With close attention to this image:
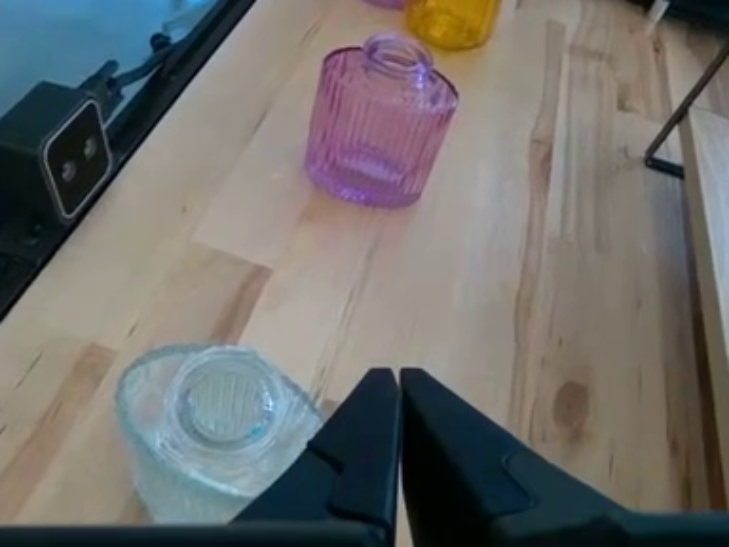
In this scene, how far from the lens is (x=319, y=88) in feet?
1.023

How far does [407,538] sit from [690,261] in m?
0.250

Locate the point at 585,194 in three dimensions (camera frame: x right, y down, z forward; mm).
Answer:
(138, -49, 392)

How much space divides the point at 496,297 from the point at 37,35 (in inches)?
69.43

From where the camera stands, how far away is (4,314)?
260mm

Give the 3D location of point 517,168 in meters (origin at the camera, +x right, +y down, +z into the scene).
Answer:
(0.096, -0.066, 0.394)

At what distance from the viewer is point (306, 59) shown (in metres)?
0.419

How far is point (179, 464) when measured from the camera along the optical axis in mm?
167

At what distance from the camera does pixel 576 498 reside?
2.42 inches

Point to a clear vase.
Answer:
[215, 420]

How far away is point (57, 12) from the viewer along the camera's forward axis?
173.5cm

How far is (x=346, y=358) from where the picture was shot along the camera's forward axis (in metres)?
0.281

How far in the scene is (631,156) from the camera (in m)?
0.427

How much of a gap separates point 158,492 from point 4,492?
0.245 feet

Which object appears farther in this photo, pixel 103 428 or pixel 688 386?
pixel 688 386

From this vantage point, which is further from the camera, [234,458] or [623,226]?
[623,226]

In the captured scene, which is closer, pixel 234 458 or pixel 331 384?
pixel 234 458

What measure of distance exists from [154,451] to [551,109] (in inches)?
14.69
